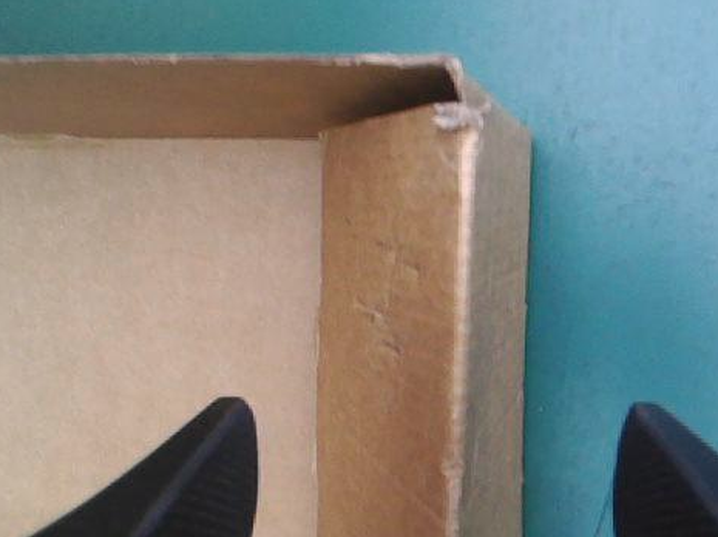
### How far must I push the gripper forward so the fingertips line up with the teal-green cover at pixel (707, 151)?
[1] 2 in
[2] 3 in
[3] 1 in
[4] 6 in
4

### Figure out whether the teal-green cover at pixel (707, 151) lies left or right of the hand.
[1] right
[2] left
1

### Self-check: in my camera frame, up or down to aim at the teal-green cover at pixel (707, 151)?
[1] down
[2] up
2

